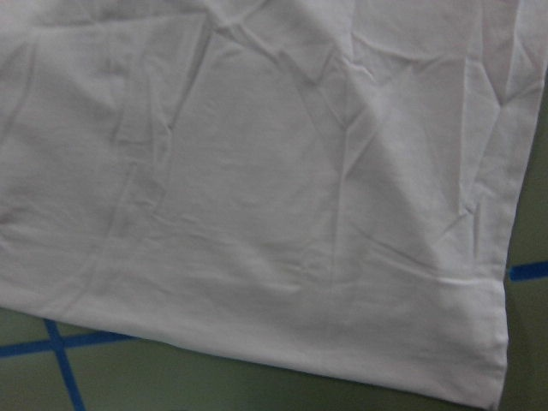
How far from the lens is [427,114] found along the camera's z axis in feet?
0.786

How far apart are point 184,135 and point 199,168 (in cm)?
2.4

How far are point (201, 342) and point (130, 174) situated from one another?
0.428 feet

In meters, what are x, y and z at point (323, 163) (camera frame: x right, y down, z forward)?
(0.031, -0.026, 0.254)

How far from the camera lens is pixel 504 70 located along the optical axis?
9.00 inches

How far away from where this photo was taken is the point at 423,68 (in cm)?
23.5

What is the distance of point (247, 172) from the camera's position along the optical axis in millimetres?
264

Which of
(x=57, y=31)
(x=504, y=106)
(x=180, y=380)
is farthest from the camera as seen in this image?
(x=180, y=380)

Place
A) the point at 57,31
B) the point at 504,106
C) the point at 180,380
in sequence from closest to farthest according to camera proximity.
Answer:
the point at 504,106
the point at 57,31
the point at 180,380

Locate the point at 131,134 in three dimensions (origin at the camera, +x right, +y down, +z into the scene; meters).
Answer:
(-0.099, -0.048, 0.272)

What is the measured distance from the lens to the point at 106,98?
0.888 ft

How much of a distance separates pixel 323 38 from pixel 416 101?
0.224 ft

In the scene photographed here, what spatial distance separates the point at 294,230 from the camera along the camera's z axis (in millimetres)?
265

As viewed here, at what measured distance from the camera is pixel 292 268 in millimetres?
270

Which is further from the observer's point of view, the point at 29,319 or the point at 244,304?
the point at 29,319

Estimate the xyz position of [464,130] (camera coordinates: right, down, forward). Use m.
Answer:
(0.114, -0.044, 0.238)

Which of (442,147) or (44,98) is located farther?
(44,98)

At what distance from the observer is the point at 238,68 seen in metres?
0.253

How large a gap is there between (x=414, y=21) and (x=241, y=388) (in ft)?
0.884

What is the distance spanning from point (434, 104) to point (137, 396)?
11.71 inches

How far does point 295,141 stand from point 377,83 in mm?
61

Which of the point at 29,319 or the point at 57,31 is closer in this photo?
the point at 57,31

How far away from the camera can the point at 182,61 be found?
0.258 meters
